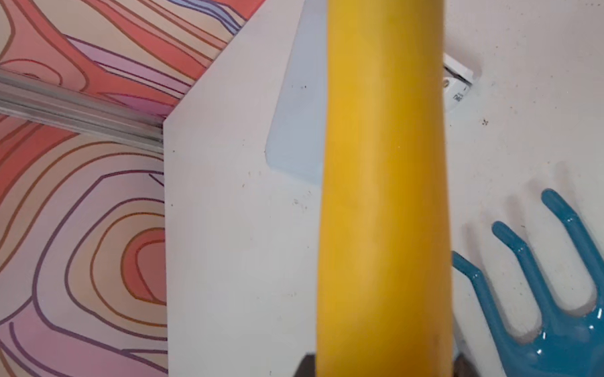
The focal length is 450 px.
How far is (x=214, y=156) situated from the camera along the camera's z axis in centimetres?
54.6

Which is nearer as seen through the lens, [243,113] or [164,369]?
[243,113]

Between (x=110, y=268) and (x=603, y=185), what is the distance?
0.548 meters

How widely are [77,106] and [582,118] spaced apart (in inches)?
24.77

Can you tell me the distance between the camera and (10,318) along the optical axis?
1.720ft

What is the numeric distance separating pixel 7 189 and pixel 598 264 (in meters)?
0.602

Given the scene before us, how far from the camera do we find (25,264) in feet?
1.818

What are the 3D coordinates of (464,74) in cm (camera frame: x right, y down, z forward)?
(10.6, -6.9, 27.1)

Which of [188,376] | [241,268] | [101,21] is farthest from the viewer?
[101,21]

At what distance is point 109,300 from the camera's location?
583 mm

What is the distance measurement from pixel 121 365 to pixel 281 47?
365 mm

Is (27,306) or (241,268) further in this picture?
(27,306)

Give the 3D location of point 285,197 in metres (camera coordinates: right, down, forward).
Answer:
(-0.010, 0.006, 0.424)

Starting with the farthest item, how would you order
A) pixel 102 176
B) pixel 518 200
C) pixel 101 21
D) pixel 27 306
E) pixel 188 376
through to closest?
pixel 102 176 > pixel 101 21 > pixel 27 306 > pixel 188 376 > pixel 518 200

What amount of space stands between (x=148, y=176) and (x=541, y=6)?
1.892 feet

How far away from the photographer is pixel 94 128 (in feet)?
2.219

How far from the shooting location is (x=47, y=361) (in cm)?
52.2

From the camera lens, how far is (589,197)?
0.715 feet

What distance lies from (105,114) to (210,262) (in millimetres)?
297

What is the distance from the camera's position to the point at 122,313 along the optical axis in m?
0.582

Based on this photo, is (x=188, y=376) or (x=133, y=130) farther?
(x=133, y=130)

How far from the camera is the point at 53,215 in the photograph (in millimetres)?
596

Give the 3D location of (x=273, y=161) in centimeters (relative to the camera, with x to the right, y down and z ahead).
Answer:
(-2.4, -2.7, 44.7)
